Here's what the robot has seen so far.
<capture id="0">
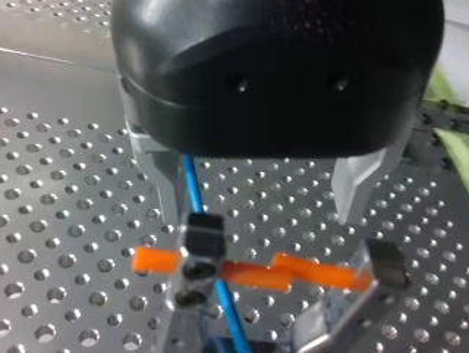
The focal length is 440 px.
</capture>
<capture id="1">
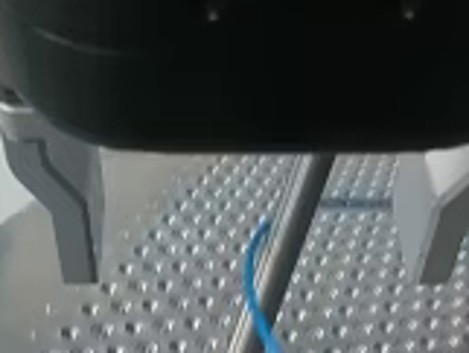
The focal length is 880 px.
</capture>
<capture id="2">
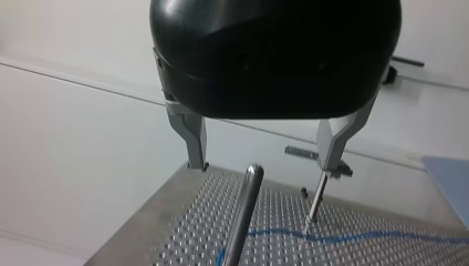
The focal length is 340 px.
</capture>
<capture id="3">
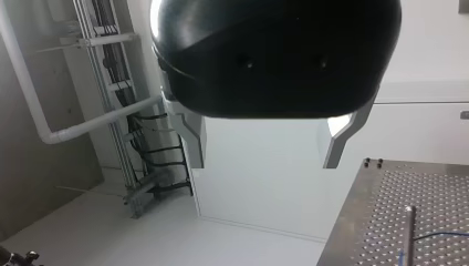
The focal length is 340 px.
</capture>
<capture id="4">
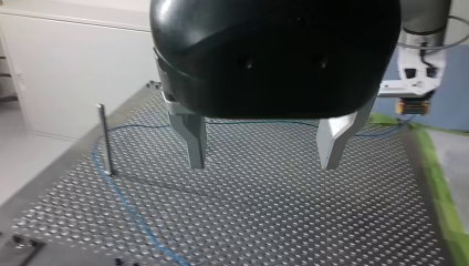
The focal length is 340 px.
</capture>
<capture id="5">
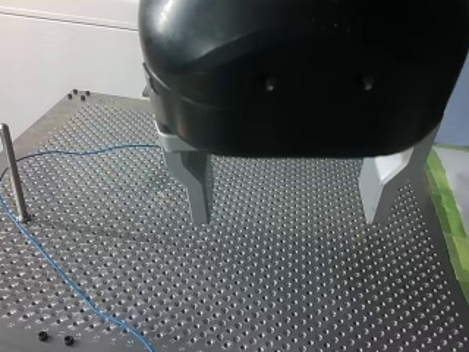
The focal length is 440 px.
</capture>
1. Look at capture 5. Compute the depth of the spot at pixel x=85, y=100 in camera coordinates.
About 1051 millimeters from the camera.
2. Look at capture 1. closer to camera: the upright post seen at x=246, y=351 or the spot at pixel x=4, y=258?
Looks like the upright post seen at x=246, y=351.
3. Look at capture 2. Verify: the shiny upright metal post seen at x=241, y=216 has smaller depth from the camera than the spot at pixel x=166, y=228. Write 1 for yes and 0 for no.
1
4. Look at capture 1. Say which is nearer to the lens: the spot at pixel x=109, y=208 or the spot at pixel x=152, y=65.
The spot at pixel x=152, y=65 is nearer.
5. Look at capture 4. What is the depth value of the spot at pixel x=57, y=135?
I'd estimate 1947 millimeters.
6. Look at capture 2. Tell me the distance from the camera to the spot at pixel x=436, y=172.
I'd say 1078 millimeters.
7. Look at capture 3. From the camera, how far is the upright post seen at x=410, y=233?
That's 397 millimeters.
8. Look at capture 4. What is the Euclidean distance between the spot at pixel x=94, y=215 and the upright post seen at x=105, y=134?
~150 millimeters
